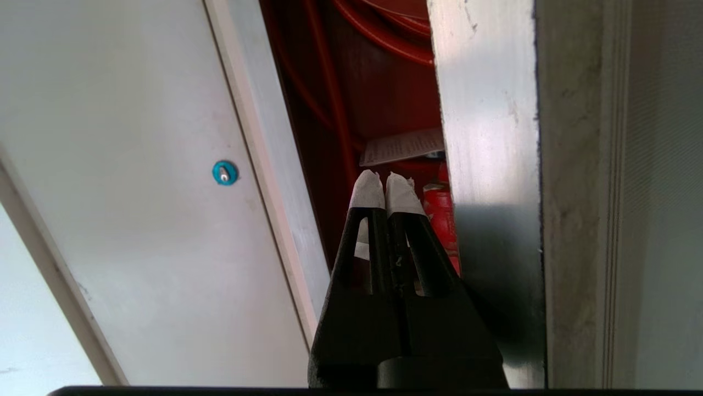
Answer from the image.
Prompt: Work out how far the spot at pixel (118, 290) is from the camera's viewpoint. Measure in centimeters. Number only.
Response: 82.8

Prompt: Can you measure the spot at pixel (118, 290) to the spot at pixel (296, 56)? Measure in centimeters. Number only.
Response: 70.9

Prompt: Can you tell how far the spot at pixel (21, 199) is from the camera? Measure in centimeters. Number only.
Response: 76.5

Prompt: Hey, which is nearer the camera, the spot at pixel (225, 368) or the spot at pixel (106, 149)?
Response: spot at pixel (106, 149)

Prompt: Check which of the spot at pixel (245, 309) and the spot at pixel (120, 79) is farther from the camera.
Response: spot at pixel (245, 309)

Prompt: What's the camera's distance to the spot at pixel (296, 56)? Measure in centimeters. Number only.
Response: 50.4

